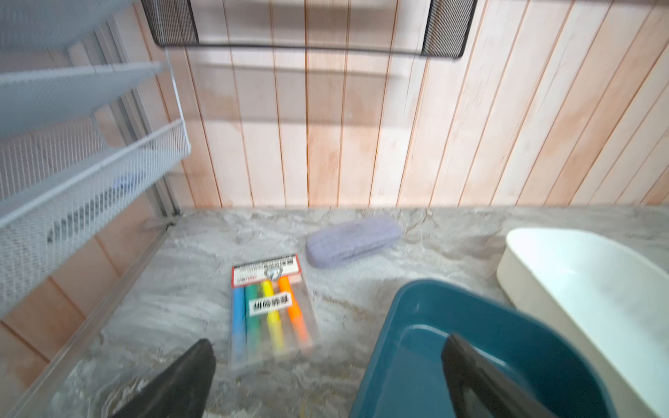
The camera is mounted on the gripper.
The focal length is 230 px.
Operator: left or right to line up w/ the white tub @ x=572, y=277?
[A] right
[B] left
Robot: [A]
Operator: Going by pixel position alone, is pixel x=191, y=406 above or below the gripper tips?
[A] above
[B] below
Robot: [B]
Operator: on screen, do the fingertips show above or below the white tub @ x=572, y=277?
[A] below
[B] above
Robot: [A]
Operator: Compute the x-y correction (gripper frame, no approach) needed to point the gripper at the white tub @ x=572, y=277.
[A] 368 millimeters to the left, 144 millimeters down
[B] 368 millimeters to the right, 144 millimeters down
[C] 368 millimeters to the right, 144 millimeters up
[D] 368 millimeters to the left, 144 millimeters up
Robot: [B]
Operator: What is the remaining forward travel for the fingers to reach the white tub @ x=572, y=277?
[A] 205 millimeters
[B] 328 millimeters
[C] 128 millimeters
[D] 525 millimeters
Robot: [A]
